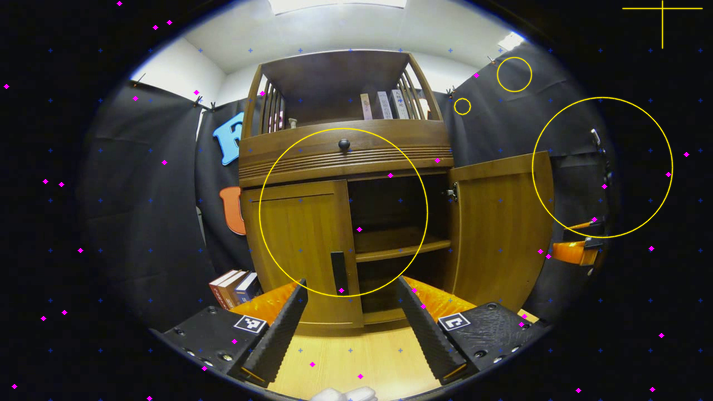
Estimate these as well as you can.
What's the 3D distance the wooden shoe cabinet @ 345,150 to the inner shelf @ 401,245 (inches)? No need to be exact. 12 inches.
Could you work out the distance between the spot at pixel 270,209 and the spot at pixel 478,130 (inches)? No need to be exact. 46 inches.
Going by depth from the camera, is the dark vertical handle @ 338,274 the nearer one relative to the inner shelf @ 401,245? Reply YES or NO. YES.
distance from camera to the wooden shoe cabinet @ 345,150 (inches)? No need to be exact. 15 inches.
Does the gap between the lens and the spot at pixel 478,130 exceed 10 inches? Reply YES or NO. YES.
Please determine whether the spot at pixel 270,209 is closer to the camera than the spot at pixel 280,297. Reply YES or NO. NO.
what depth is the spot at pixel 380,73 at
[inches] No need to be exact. 21 inches.
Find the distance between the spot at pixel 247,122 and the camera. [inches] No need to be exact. 15 inches.
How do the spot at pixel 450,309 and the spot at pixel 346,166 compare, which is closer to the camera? The spot at pixel 450,309.
